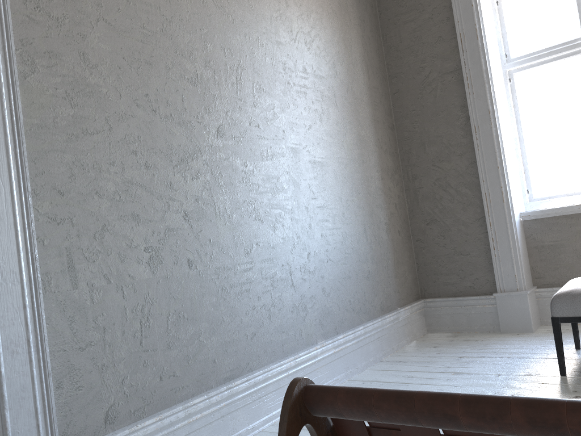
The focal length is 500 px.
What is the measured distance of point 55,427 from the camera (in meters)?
1.70

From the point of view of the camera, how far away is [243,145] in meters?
2.74

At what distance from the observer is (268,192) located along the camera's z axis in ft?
9.35

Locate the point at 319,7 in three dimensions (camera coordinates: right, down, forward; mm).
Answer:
(54, -1518, 3620)

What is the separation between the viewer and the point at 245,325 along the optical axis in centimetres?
255

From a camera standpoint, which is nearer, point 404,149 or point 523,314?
point 523,314

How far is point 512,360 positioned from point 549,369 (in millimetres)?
298

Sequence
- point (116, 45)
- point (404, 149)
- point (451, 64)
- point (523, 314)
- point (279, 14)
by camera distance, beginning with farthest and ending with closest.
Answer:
point (404, 149) > point (451, 64) > point (523, 314) > point (279, 14) > point (116, 45)

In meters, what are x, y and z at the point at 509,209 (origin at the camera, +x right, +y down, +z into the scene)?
(1.50, -0.06, 3.83)

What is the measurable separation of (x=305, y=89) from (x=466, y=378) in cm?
204

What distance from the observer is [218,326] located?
2.40 metres

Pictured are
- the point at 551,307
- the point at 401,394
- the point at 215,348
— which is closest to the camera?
the point at 401,394

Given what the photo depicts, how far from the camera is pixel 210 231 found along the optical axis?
245 cm

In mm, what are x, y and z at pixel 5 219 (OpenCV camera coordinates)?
(-1022, 7, 1675)

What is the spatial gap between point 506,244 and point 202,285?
8.21 ft

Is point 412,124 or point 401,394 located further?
point 412,124

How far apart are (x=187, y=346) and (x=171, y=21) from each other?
1541 millimetres

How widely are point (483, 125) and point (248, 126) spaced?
2.04 m

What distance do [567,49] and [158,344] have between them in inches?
145

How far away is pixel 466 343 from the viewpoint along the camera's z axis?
3694mm

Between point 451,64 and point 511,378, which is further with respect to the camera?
point 451,64

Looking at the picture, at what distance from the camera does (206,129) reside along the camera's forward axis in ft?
8.29

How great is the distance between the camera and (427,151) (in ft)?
13.8
